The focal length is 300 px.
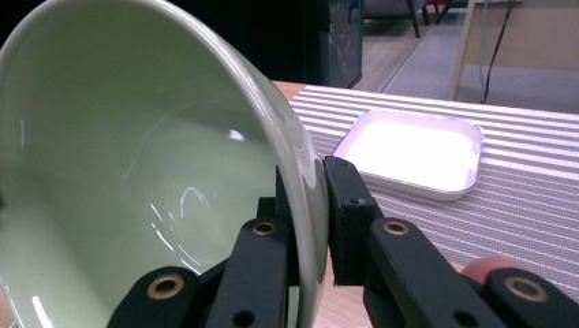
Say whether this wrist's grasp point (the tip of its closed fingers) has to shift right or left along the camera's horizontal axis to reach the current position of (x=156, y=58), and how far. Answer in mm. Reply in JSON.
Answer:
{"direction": "left", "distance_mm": 61}

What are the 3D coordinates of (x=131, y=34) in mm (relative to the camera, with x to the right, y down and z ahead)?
(-54, -45, 102)

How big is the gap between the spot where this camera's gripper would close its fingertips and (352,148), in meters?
0.28

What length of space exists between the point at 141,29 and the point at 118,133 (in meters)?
0.07

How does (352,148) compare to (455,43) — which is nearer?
(352,148)

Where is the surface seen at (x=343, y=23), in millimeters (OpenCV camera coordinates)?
(295, -755, 1598)

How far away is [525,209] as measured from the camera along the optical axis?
0.28 metres

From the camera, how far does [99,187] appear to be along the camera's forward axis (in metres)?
0.15

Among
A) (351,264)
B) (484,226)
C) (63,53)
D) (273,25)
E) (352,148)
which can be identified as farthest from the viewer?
(273,25)

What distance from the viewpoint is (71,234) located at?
142 millimetres

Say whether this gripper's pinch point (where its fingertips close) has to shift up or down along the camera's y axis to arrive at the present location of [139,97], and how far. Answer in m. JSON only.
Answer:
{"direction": "up", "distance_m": 0.039}

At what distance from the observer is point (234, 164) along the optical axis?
14.4 cm

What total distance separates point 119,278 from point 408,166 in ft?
0.99

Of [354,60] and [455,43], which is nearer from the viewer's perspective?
[354,60]

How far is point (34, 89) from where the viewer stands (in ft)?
0.39

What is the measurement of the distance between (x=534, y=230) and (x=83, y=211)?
338 mm

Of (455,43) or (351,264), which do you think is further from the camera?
(455,43)

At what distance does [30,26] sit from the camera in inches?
3.67

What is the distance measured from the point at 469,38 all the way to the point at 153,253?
159.8 centimetres

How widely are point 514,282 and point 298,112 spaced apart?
443 mm

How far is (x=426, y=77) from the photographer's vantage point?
2090 millimetres

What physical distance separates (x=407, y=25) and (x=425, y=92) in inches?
67.45

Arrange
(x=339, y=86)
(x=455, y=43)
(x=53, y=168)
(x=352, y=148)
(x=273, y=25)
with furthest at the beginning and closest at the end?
1. (x=455, y=43)
2. (x=339, y=86)
3. (x=273, y=25)
4. (x=352, y=148)
5. (x=53, y=168)

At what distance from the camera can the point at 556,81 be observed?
1.81 meters

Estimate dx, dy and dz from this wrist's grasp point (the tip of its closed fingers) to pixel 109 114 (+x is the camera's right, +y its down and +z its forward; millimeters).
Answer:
(-99, -31, 36)

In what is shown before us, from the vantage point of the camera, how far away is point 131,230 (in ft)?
0.51

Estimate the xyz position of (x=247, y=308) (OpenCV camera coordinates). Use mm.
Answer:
(-7, 24, 49)
